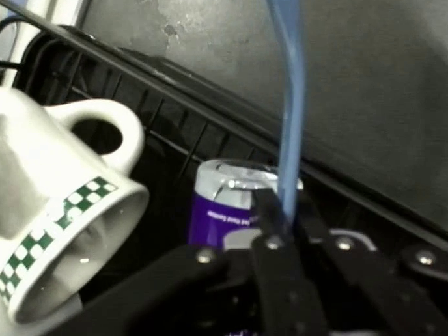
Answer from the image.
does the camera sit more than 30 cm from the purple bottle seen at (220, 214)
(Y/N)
N.
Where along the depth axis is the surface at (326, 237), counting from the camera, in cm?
Roughly 13.5 cm.
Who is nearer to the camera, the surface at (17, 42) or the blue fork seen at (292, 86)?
The blue fork seen at (292, 86).
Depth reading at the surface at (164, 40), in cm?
Roughly 30.2 cm.
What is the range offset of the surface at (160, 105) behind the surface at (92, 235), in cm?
Roughly 5.6 cm.
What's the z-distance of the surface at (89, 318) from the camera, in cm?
Roughly 9.4 cm.
